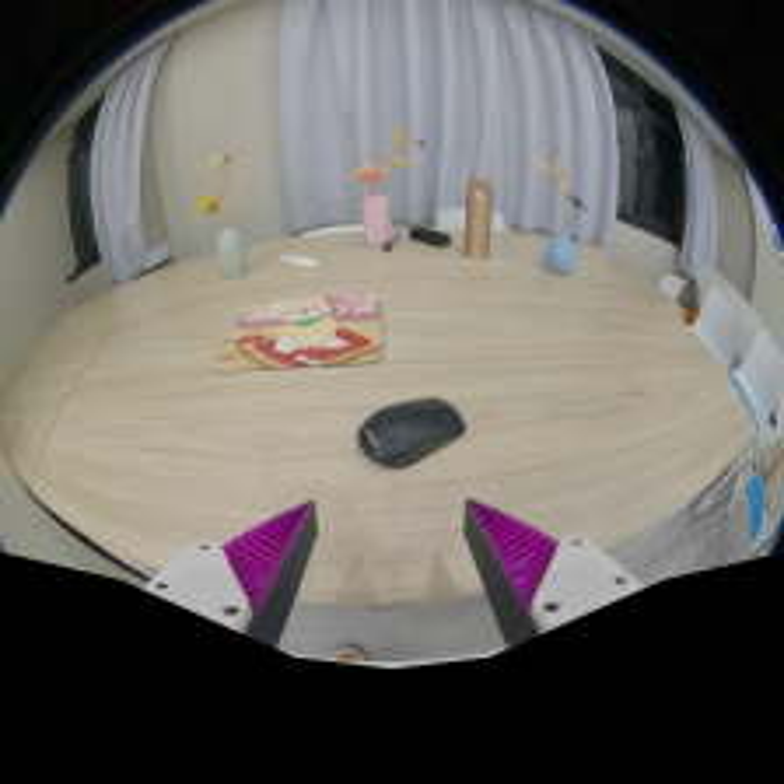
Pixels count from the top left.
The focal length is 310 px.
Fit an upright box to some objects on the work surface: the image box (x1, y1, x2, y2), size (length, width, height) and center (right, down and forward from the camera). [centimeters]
- black computer mouse: [357, 399, 466, 469]; [10.0, 5.2, 3.0]; [2.0, 4.0, 29.7] cm

